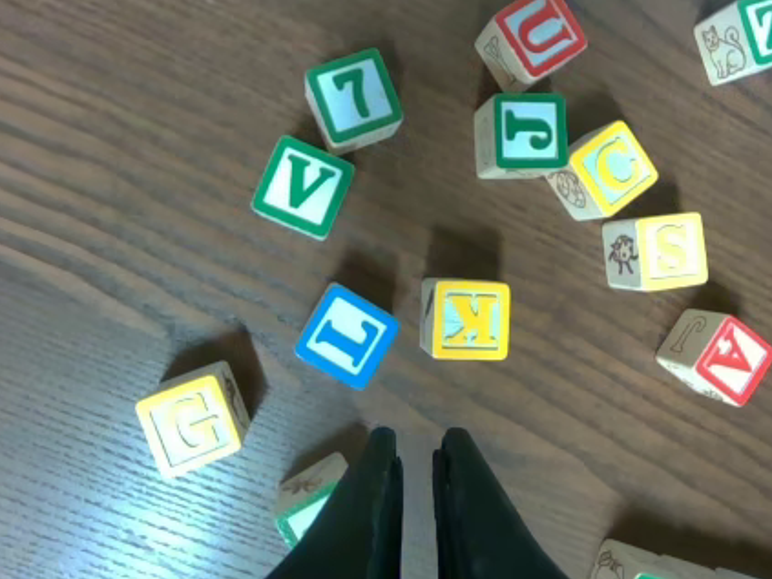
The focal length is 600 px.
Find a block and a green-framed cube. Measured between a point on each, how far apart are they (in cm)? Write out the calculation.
Block: at (532, 39), depth ≈ 23.4 cm
Green-framed cube: at (349, 90), depth ≈ 22.2 cm
Gap across the image ≈ 7.5 cm
Depth gap = 23.4 − 22.2 = 1.2 cm
Total distance = √(gap across the image² + depth gap²) = √(7.5² + 1.2²) = 7.6 cm
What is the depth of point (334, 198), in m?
0.22
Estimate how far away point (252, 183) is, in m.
0.25
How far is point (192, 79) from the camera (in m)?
0.24
